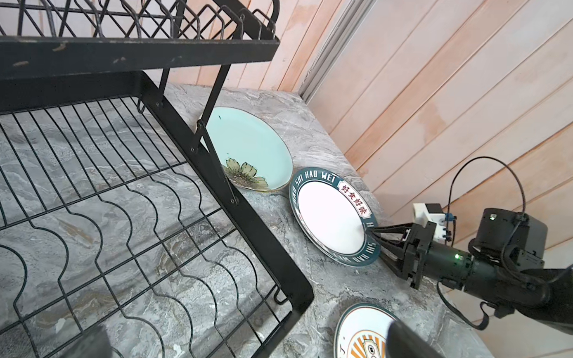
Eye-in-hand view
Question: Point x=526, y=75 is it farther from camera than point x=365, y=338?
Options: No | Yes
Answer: Yes

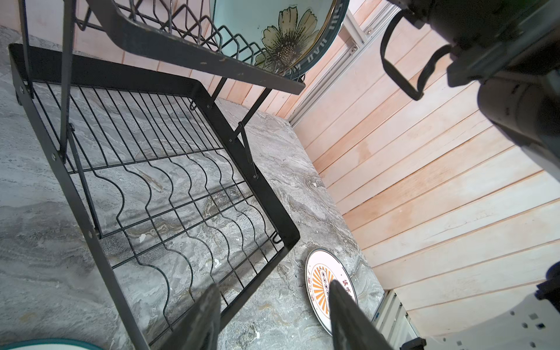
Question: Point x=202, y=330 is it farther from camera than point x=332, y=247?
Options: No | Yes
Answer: No

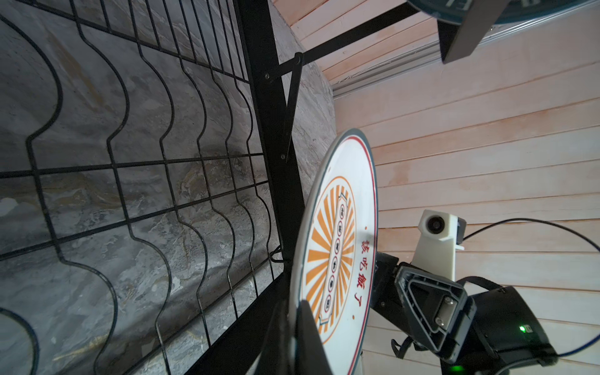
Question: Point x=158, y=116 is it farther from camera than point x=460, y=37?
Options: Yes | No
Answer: Yes

